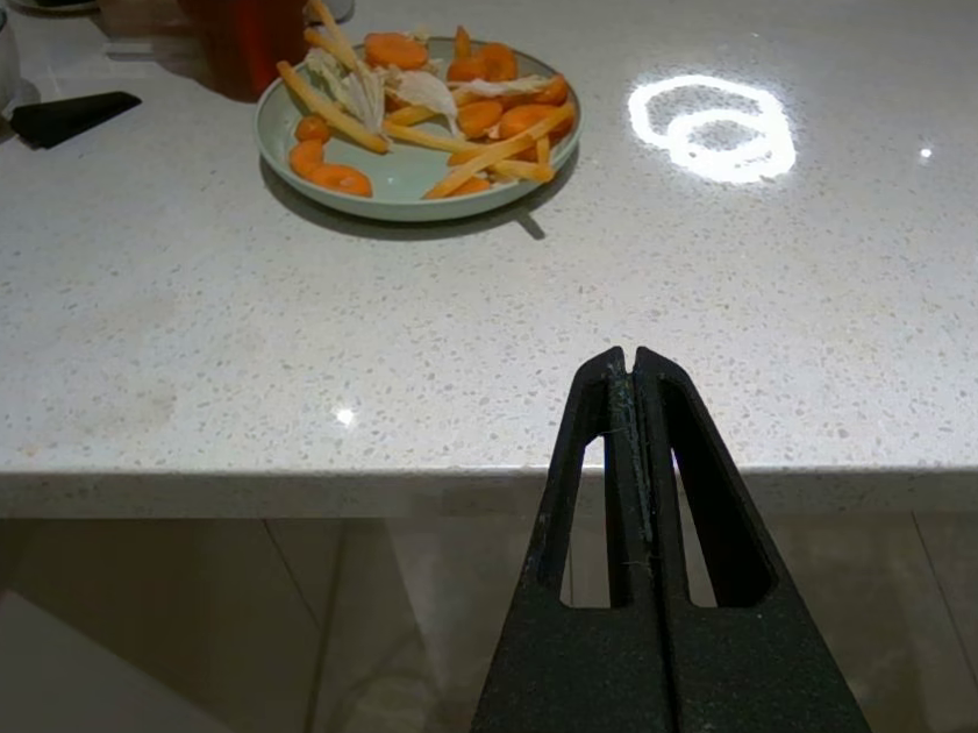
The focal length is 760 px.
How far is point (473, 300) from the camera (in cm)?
39.0
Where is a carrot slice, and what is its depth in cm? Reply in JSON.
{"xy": [391, 50], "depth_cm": 47.5}
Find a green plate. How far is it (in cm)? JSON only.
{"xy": [406, 169], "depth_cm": 44.6}
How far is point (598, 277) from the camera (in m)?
0.407
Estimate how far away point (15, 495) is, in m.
0.324
